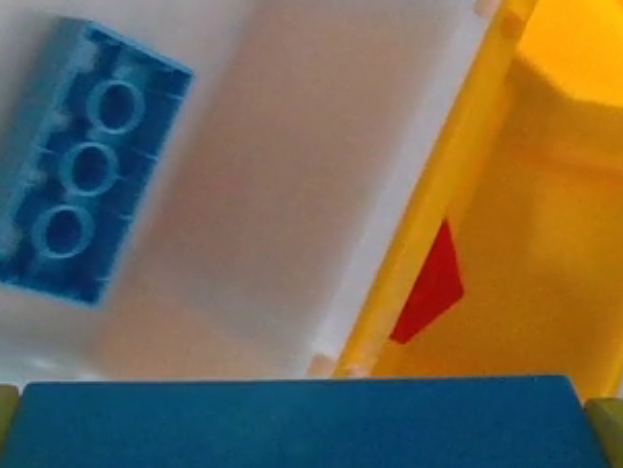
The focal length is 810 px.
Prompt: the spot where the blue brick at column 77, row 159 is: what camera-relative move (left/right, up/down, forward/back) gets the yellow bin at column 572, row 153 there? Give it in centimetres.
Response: left by 15.1cm, down by 0.0cm, back by 9.3cm

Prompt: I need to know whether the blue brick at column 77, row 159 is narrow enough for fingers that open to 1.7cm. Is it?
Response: no

